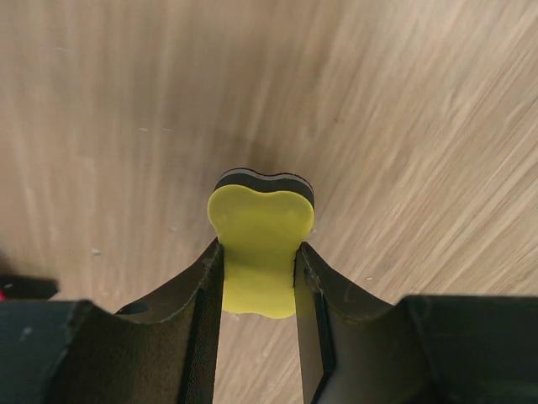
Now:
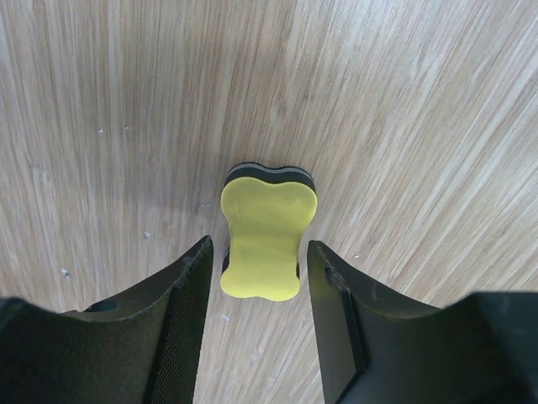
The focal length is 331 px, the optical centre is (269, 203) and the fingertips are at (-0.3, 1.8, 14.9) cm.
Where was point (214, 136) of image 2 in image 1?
[246, 146]
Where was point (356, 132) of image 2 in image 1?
[382, 159]
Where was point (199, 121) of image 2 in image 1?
[234, 130]
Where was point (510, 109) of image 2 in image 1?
out of view
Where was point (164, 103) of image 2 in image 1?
[203, 112]
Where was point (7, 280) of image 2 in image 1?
[46, 251]
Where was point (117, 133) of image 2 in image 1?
[158, 133]
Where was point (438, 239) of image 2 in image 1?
[454, 274]
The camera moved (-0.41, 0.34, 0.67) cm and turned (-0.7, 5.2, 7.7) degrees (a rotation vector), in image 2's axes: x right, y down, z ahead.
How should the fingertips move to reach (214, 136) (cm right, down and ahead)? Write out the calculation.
In image 1: (246, 146)
Lens distortion: small, but the point shifts too little to triangulate reliably
Depth ≈ 13.8 cm
Right of the camera = (x − centre x) × depth / focal length = (214 − 269) × 13.8 / 331 = -2.3 cm
Down from the camera = (y − centre y) × depth / focal length = (136 − 203) × 13.8 / 331 = -2.8 cm
From the fingertips = (right, down, depth) − fingertips = (-2.3, -2.8, 13.8) − (-0.3, 1.8, 14.9) = (-2.0, -4.6, -1.1) cm
Between the fingers? no
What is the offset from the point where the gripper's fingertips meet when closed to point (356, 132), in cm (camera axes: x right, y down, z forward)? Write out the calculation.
In image 1: (382, 159)
Lens distortion: small
With the camera's turn undone = (382, 159) rotated by (0.7, -5.2, -7.7) degrees = (343, 144)
Disparity in x = 343 − 356 = -13 px
Pixels from centre = 343 − 269 = 74 px
Depth = (focal length × move right − pixels from centre × move ahead) / disparity = (331 × (-0.41) − 74 × 0.67) / (-13) = (-135.71 − 49.58) / (-13) = -185.29 / (-13) = 14.3 cm
Right of the camera = (x − centre x) × depth / focal length = (356 − 269) × 14.3 / 331 = 3.8 cm
Down from the camera = (y − centre y) × depth / focal length = (132 − 203) × 14.3 / 331 = -3.1 cm
From the fingertips = (right, down, depth) − fingertips = (3.8, -3.1, 14.3) − (-0.3, 1.8, 14.9) = (4.1, -4.9, -0.6) cm
Between the fingers? no
